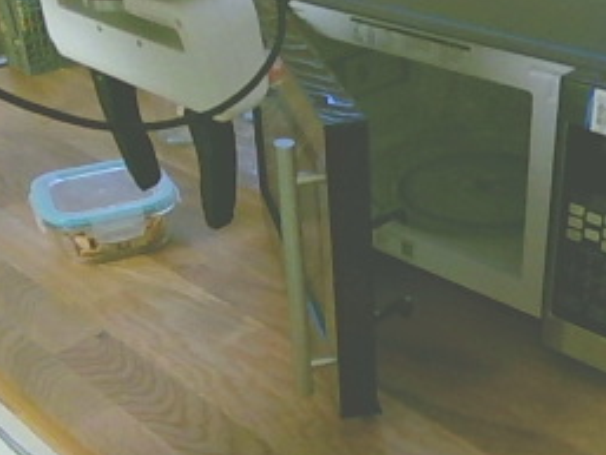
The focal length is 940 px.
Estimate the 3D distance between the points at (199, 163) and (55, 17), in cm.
14.6
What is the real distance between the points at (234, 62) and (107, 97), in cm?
15.9
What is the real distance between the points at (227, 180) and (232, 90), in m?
0.10
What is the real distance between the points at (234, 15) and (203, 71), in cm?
3.6
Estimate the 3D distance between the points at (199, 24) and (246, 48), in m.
0.03
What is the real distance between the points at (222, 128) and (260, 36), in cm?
7.5
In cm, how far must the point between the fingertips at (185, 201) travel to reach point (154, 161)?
4.4
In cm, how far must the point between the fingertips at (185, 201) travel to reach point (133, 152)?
5.1
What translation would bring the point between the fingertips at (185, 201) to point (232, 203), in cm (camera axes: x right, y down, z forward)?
4.0, 0.4, -3.3
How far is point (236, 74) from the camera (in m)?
0.54
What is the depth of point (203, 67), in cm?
53.1
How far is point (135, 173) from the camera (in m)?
0.68
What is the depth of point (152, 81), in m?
0.59
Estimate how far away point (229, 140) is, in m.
0.61
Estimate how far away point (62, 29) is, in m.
0.64
